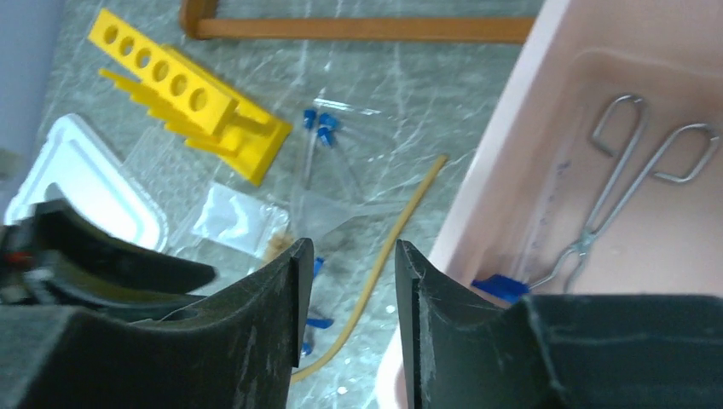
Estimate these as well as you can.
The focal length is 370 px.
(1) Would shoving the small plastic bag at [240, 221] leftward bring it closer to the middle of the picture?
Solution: no
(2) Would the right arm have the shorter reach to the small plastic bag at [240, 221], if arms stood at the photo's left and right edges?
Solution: no
